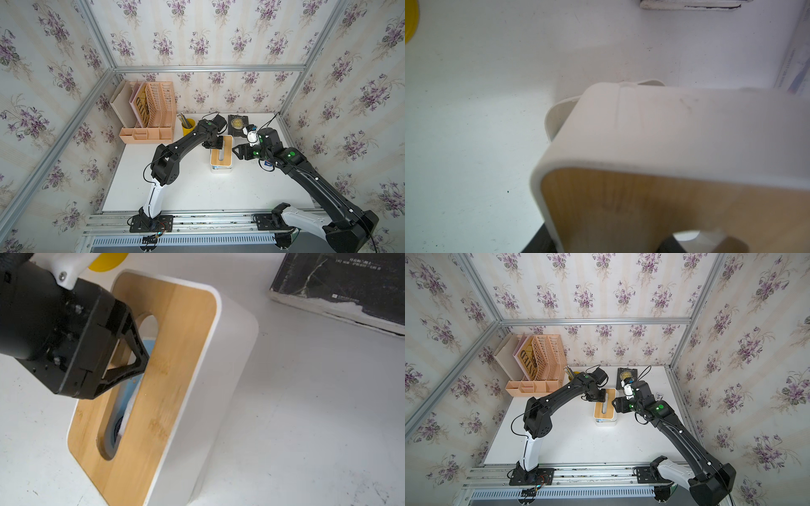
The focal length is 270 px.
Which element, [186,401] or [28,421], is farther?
[28,421]

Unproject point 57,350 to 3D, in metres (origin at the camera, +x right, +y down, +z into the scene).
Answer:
(-0.086, -0.016, 0.147)

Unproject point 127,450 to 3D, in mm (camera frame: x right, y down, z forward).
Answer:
(-59, 52, 205)

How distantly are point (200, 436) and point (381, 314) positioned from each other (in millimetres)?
239

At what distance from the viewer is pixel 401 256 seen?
0.353 meters

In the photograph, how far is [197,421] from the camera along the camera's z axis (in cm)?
20.4

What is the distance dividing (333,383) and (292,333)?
68 mm

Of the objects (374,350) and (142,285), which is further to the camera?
(374,350)

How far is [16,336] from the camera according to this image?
0.425 ft

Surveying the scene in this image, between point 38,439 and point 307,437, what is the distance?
343 millimetres

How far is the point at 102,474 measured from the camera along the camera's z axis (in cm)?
21.6

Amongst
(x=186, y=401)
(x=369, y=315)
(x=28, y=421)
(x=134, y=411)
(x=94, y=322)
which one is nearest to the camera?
(x=94, y=322)

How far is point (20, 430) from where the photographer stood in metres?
0.357

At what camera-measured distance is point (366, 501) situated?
1.014 ft

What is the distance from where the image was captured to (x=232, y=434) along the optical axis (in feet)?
1.097

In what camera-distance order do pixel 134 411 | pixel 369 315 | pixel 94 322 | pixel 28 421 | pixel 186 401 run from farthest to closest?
pixel 28 421 > pixel 369 315 > pixel 134 411 > pixel 186 401 > pixel 94 322

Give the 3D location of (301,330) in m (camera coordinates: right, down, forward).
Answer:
(0.111, -0.056, 0.362)

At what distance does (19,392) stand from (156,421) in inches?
12.39

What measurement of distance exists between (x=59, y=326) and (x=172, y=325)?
7.8cm

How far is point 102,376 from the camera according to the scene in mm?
172

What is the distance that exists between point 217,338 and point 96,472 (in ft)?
0.477

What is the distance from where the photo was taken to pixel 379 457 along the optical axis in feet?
1.046
